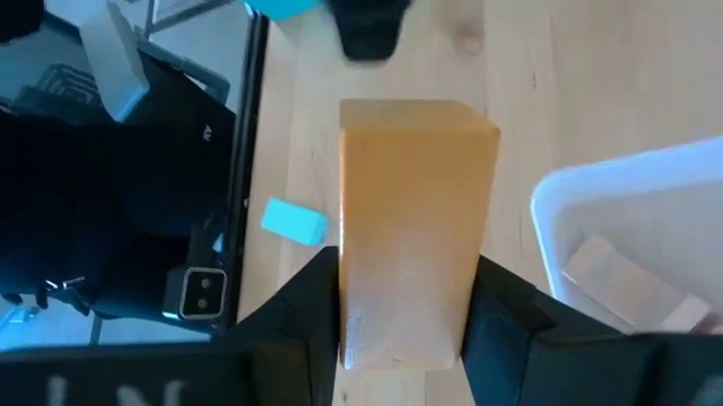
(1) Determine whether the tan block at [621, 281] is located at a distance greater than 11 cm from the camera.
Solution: Yes
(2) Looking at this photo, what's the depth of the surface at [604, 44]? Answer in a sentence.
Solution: The surface at [604, 44] appears at a camera distance of 25.3 cm.
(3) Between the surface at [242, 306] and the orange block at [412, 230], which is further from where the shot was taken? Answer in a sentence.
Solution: Comparing how far the orange block at [412, 230] and the surface at [242, 306] are from the camera, the farther is the surface at [242, 306].
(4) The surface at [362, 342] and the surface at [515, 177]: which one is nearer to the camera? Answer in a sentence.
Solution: For the surface at [362, 342] versus the surface at [515, 177], closer to the camera is the surface at [362, 342].
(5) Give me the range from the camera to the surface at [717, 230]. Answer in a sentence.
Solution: From the viewpoint of this photo, the surface at [717, 230] is 20.3 cm away.
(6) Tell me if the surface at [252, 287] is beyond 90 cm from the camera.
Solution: No
